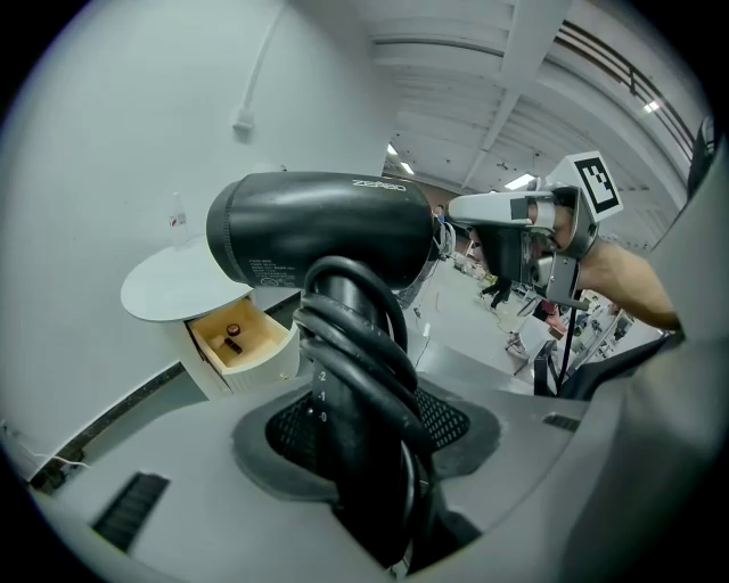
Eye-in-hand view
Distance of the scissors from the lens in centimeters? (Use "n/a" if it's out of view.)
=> n/a
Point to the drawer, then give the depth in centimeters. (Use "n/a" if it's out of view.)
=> (x=235, y=337), 51.8 cm
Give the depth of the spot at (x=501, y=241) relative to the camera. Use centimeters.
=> 13.9 cm
